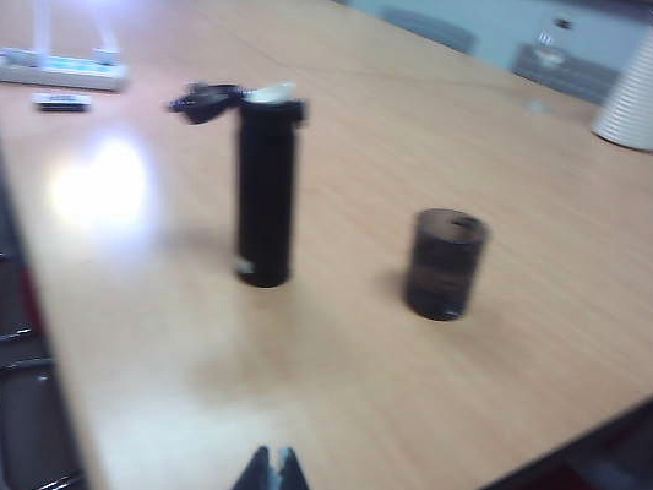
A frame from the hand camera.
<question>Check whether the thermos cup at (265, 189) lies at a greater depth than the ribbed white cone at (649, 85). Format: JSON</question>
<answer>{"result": false}</answer>
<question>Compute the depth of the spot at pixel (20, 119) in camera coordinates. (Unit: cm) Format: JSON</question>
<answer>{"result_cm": 96.4}</answer>
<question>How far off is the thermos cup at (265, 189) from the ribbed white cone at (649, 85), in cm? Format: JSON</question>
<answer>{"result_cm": 96.1}</answer>
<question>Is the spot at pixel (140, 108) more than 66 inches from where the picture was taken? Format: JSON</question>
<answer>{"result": false}</answer>
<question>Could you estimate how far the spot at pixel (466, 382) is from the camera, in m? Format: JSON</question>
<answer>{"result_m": 0.518}</answer>
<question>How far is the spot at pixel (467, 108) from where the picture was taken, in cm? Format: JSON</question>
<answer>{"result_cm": 132.1}</answer>
